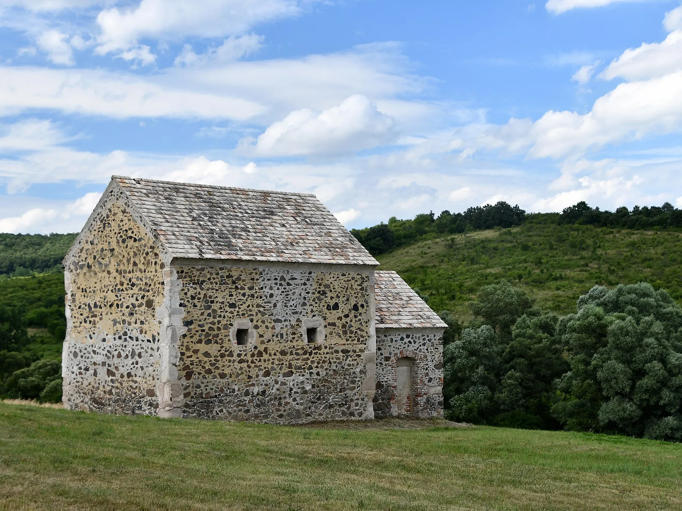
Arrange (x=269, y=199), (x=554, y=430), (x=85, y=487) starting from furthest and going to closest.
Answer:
(x=554, y=430) → (x=269, y=199) → (x=85, y=487)

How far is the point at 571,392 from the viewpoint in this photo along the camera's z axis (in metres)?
27.5

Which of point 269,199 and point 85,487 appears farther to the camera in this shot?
point 269,199

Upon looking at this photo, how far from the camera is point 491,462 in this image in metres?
14.4

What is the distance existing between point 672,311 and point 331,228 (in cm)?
1494

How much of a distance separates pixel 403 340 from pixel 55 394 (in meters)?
13.1

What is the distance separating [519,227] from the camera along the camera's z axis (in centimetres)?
6542

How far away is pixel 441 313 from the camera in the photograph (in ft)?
106

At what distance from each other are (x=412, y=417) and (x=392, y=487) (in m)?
10.7

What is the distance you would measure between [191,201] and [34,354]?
76.9 ft

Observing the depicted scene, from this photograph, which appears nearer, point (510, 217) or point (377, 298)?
point (377, 298)

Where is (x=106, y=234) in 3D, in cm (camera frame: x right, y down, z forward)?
(-566, -51, 1901)

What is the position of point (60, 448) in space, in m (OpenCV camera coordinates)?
(-4.12, 2.83, 11.53)

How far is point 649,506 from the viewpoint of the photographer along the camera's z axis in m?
11.6

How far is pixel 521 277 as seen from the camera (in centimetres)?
4946

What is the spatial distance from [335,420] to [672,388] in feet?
39.3

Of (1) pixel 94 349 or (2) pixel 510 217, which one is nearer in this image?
(1) pixel 94 349

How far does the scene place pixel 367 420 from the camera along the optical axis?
66.6 ft

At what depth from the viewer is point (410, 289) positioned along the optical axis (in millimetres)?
24094

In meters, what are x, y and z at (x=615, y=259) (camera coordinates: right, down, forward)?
(17.68, 0.27, 50.94)

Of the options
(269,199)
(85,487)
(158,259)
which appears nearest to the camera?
(85,487)

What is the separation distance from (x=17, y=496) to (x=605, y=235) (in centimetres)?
5402

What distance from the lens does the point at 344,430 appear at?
697 inches
